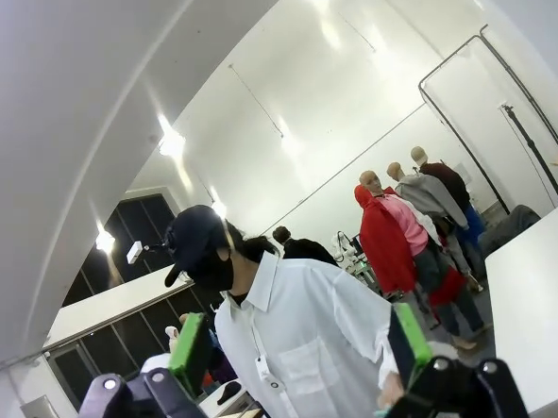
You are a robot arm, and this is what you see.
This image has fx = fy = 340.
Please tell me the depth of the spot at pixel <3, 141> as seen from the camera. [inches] 48.7 inches.
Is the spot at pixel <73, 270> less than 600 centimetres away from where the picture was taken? Yep.
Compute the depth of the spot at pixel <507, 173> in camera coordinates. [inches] 116.1 inches.
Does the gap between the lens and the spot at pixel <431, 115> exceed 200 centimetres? Yep.
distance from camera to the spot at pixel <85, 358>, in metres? 5.299 metres.
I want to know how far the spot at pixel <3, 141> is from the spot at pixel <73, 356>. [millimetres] 5513 millimetres.
